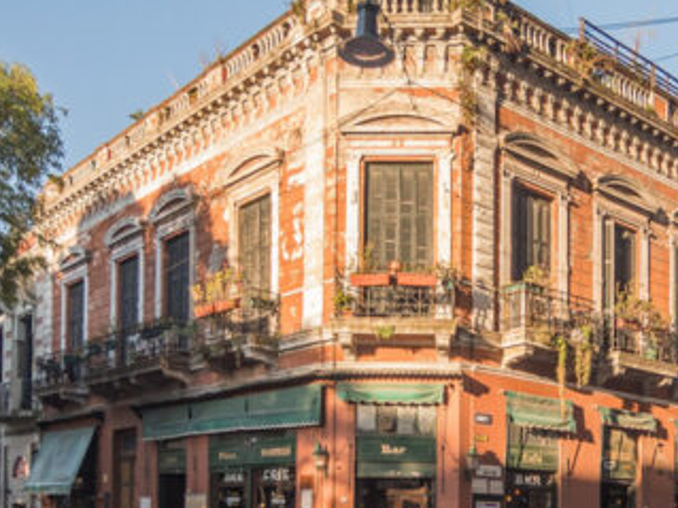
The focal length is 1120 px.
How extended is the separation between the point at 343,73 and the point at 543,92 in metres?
4.26

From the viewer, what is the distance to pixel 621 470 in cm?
2351

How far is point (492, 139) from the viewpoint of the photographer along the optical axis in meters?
21.5

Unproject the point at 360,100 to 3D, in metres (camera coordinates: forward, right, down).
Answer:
(21.57, 0.42, -2.94)

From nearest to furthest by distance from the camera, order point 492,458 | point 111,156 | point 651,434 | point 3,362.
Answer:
point 492,458 < point 651,434 < point 111,156 < point 3,362

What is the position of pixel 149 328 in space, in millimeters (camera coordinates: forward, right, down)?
(25981, -4296, 1700)

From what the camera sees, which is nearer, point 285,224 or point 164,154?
point 285,224

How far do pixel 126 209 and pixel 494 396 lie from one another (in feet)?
41.8

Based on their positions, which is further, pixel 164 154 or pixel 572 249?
pixel 164 154

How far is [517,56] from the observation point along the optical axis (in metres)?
22.0

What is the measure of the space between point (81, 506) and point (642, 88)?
59.6ft

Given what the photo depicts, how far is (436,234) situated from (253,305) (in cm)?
405

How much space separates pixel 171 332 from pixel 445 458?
731 centimetres

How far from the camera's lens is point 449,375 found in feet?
66.3

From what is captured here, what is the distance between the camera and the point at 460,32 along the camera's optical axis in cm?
2128

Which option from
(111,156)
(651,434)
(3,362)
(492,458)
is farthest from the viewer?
(3,362)

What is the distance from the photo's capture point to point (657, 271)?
25.4 meters

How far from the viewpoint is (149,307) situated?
2748 centimetres

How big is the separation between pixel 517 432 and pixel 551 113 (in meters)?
6.70

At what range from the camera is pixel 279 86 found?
23291mm

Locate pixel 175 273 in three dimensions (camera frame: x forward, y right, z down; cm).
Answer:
(2687, -385, 45)

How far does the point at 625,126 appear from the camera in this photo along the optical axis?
24.7 metres

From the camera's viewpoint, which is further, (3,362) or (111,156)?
(3,362)
